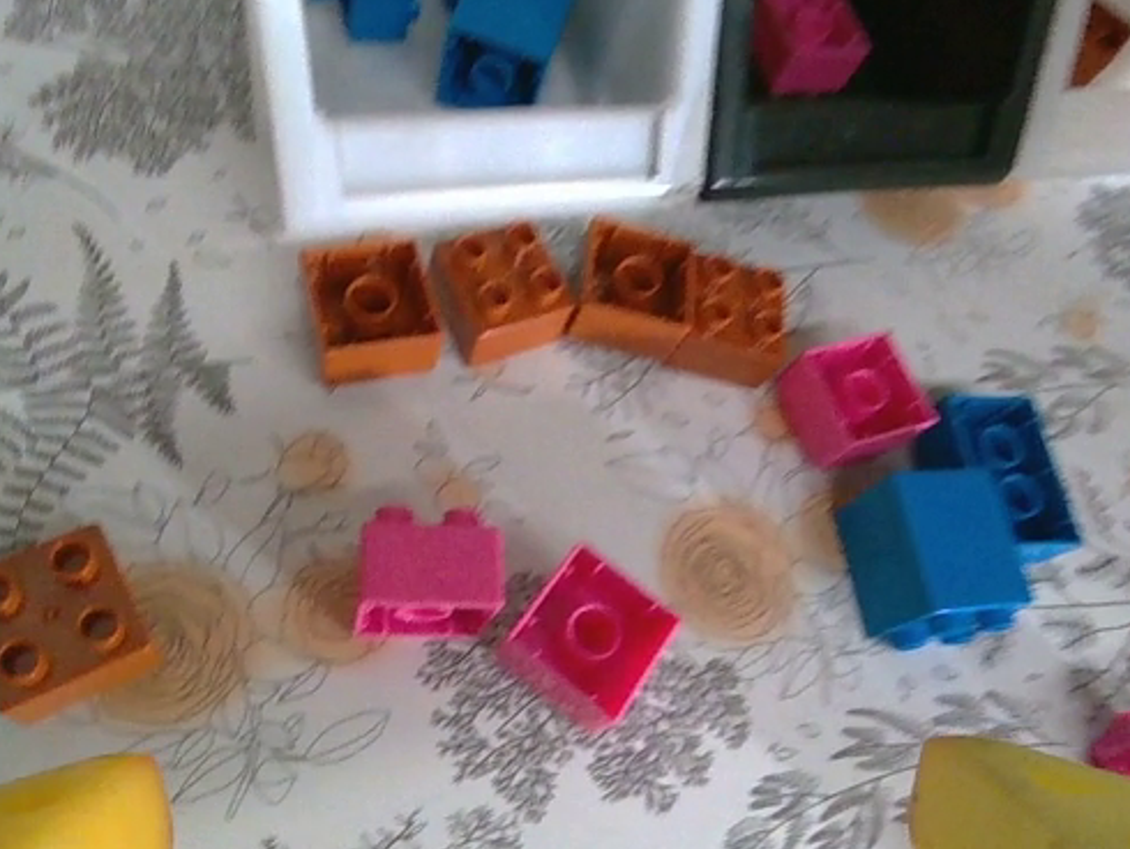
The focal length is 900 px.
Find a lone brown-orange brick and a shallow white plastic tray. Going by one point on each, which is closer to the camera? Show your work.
Lone brown-orange brick: at (49, 617), depth ≈ 18.9 cm
Shallow white plastic tray: at (469, 151), depth ≈ 23.9 cm
Comparison: 18.9 < 23.9
Closer: lone brown-orange brick
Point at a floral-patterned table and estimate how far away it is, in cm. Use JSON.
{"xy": [8, 370], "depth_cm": 22.8}
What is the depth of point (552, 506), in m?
0.247
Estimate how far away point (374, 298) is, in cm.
24.1
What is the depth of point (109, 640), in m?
0.185
